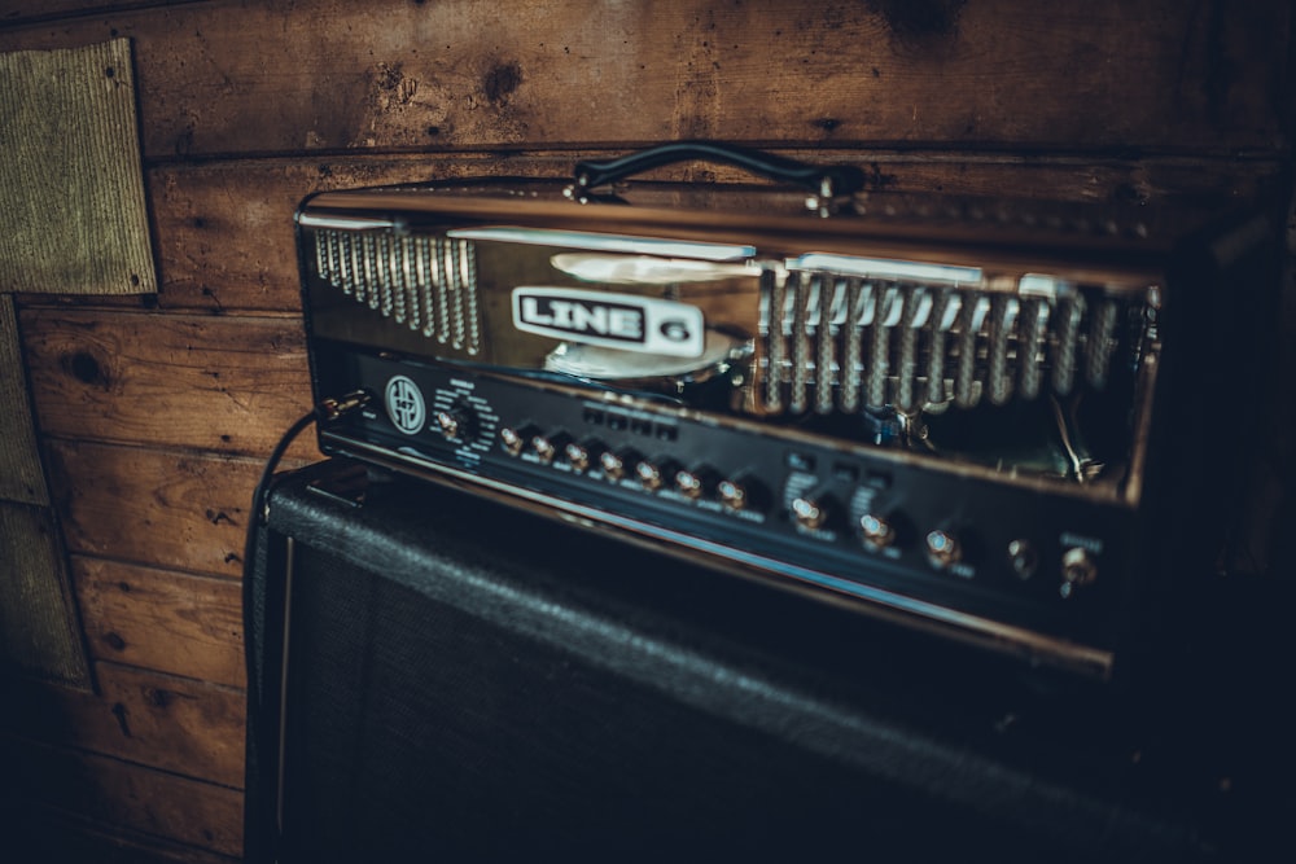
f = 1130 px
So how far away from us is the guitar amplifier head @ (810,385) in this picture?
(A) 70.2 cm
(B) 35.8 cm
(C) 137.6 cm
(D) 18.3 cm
(A) 70.2 cm
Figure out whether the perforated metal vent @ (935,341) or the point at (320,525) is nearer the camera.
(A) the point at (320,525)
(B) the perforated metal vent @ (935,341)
(B) the perforated metal vent @ (935,341)
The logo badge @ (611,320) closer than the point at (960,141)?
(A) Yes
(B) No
(A) Yes
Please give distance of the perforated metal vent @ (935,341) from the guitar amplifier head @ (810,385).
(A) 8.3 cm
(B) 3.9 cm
(A) 8.3 cm
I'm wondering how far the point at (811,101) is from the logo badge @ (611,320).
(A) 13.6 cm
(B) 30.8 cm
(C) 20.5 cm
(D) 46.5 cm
(D) 46.5 cm
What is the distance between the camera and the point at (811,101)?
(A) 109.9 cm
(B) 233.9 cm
(A) 109.9 cm
